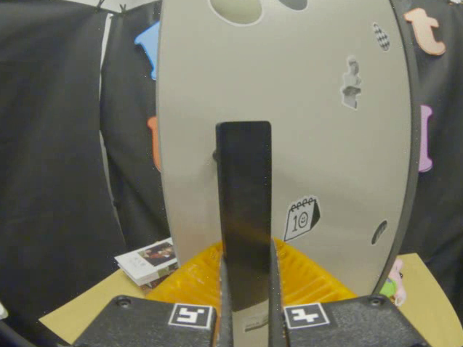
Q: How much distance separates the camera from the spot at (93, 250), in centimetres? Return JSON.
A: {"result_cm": 97.4}
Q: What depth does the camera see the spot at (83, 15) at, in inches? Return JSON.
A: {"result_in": 29.3}
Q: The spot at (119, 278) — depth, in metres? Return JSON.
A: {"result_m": 0.736}
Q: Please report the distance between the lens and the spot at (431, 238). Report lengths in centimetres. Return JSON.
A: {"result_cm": 79.1}
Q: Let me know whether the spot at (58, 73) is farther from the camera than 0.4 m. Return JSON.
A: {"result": true}
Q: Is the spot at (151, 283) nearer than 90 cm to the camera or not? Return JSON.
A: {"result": true}
